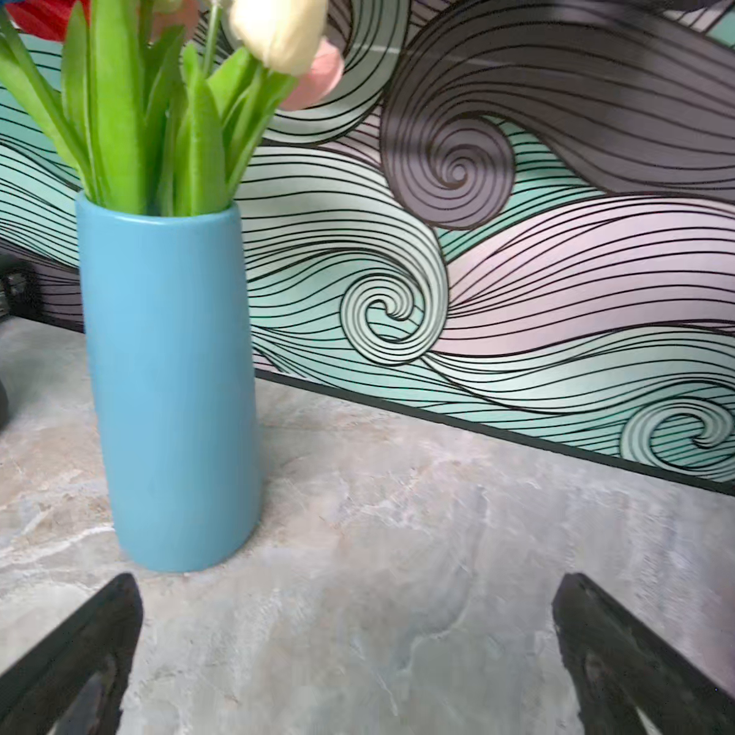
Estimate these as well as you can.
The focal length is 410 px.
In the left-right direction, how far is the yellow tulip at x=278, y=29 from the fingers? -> Probably 0.025 metres to the left.
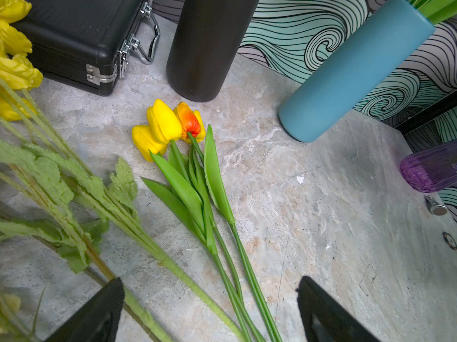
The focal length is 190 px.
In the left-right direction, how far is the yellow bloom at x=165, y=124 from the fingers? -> Probably 0.049 metres to the left.
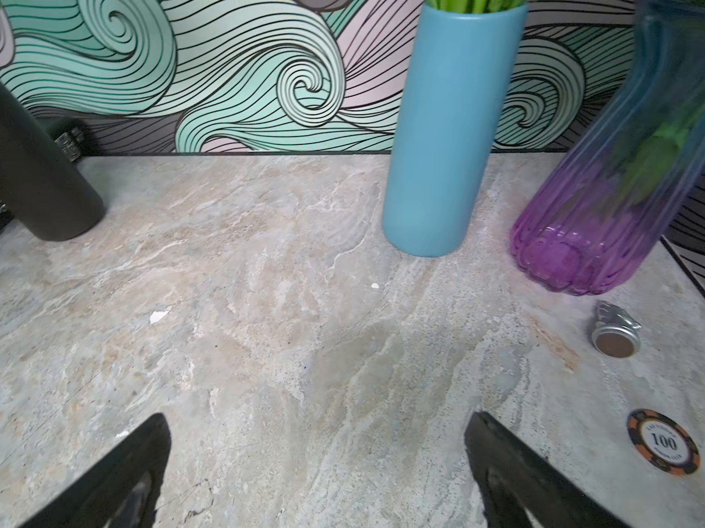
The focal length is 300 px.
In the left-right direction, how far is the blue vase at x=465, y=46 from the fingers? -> Probably 0.107 metres to the right.
